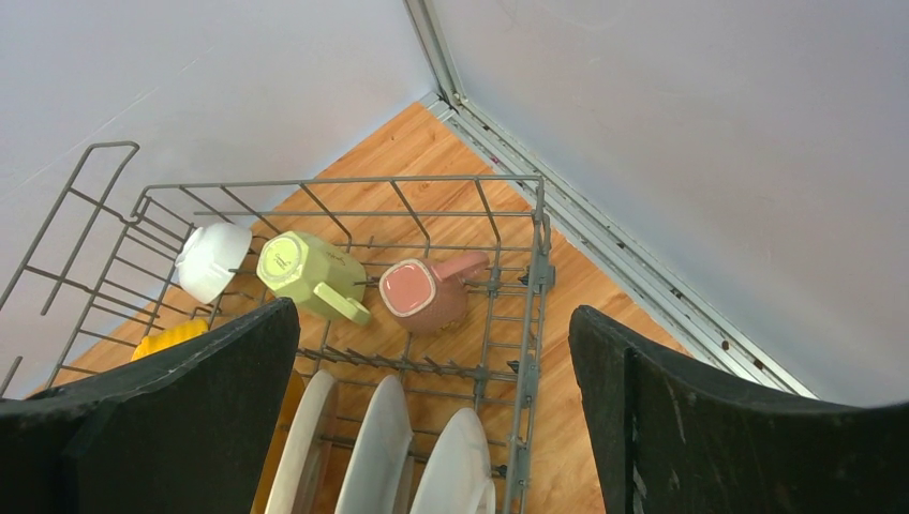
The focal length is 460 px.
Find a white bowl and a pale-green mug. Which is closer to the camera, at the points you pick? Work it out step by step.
White bowl: at (212, 260), depth ≈ 55.4 cm
Pale-green mug: at (312, 276), depth ≈ 46.6 cm
Depths: 46.6 < 55.4
Closer to the camera: pale-green mug
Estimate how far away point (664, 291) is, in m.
0.541
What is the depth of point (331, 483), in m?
0.503
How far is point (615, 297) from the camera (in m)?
0.511
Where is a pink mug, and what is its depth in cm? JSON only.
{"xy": [429, 292], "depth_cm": 41.5}
